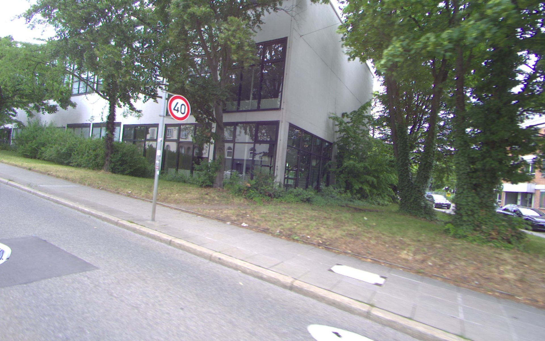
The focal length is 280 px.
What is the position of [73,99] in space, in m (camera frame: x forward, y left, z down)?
(25.43, 18.23, -6.85)

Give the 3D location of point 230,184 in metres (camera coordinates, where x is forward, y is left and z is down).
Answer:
(13.35, 2.03, 0.31)

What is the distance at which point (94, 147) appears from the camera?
16279mm

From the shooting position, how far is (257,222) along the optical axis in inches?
287

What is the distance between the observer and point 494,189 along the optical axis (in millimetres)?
7509

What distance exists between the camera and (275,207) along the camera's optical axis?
9.65 metres

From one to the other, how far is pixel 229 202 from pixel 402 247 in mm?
5648

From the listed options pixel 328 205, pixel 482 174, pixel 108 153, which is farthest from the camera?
pixel 108 153

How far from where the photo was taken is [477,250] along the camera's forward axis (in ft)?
20.1

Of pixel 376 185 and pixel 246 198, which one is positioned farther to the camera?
pixel 376 185

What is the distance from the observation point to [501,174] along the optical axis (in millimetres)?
6992

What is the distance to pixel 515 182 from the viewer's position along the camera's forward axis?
6840mm

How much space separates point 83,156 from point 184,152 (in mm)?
9837

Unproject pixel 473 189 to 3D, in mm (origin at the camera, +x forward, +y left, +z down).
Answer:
(7749, -5510, 293)

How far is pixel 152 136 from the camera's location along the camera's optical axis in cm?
2315

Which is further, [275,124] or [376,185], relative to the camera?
[376,185]

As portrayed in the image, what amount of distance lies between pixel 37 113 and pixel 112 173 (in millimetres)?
21868

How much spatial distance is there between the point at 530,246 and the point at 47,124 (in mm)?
30788

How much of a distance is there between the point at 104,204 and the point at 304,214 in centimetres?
576

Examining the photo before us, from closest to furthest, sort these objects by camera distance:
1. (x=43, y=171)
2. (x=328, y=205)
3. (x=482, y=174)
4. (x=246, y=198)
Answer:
(x=482, y=174) → (x=246, y=198) → (x=328, y=205) → (x=43, y=171)

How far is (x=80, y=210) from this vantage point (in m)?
7.09

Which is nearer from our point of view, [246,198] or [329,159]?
[246,198]

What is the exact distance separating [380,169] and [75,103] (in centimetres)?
2523
